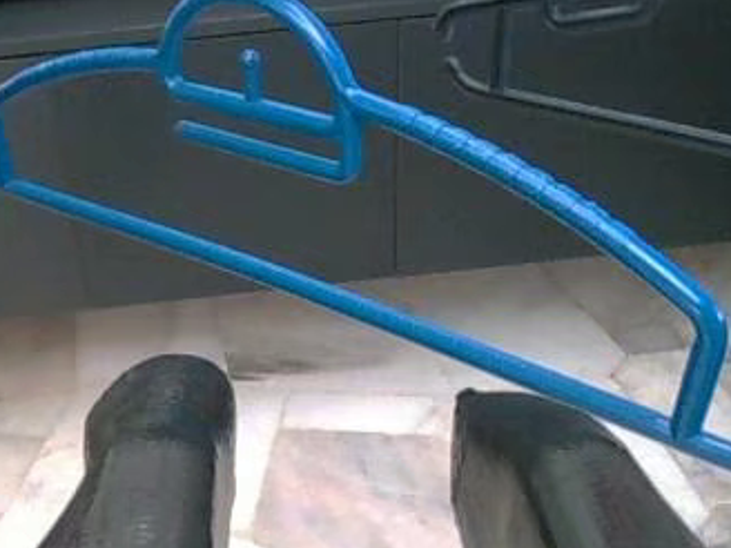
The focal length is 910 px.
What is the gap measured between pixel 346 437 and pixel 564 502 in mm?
1128

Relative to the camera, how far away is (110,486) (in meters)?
0.069

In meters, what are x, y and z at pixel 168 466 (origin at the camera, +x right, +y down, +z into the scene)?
(-0.016, 0.015, 0.070)

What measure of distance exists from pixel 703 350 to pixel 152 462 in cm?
15.9

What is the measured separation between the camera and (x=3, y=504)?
1077 millimetres

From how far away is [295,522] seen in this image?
1062 mm

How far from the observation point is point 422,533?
1053 mm

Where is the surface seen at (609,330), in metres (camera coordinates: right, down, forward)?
(0.352, 0.086, 1.372)

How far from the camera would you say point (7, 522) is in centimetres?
105.3

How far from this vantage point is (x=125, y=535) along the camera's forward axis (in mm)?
63

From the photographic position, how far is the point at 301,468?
113.5cm

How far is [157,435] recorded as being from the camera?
74 mm

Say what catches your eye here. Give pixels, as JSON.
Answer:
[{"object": "blue hanger", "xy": [391, 206]}]
